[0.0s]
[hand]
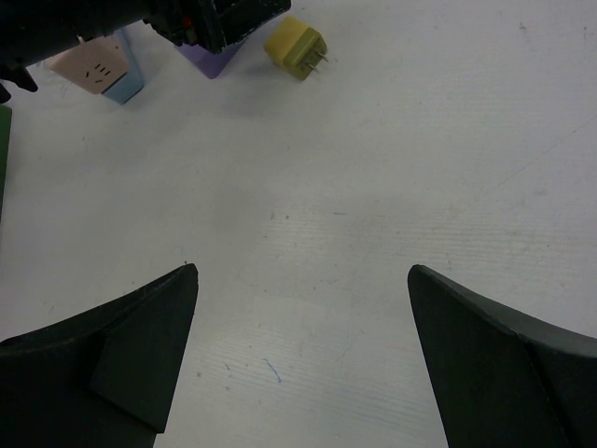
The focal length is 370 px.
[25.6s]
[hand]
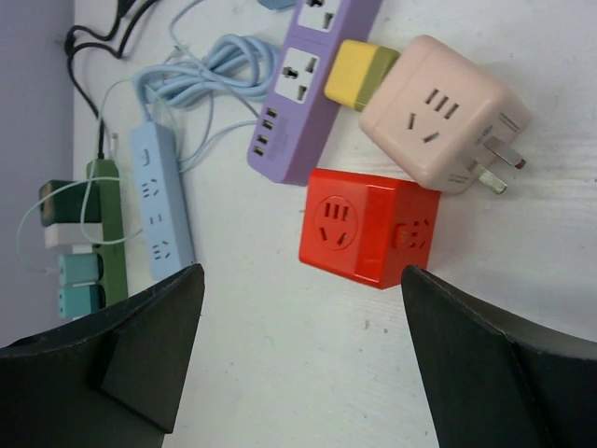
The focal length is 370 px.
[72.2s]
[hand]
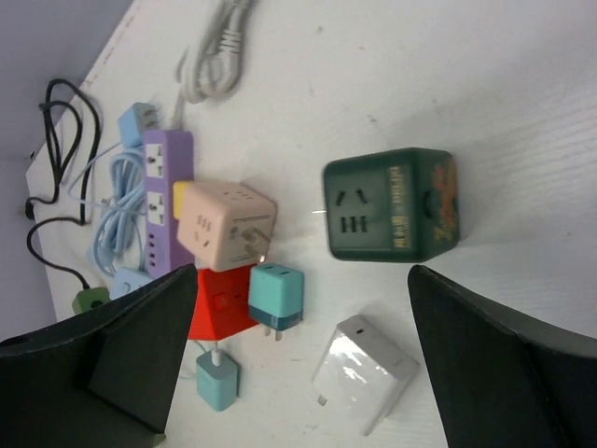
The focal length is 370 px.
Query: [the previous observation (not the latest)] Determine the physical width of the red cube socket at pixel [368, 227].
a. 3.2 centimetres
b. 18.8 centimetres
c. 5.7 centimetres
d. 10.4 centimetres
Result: c. 5.7 centimetres
